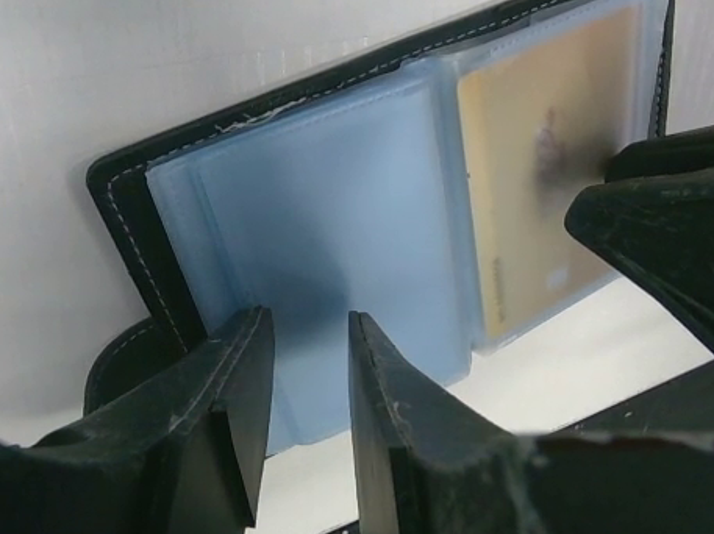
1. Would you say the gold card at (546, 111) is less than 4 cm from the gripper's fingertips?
no
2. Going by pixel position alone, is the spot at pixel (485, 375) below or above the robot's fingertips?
below
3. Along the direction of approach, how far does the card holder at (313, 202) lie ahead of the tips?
roughly 1.8 cm
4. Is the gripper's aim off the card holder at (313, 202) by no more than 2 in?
yes
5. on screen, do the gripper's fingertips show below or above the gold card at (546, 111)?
below
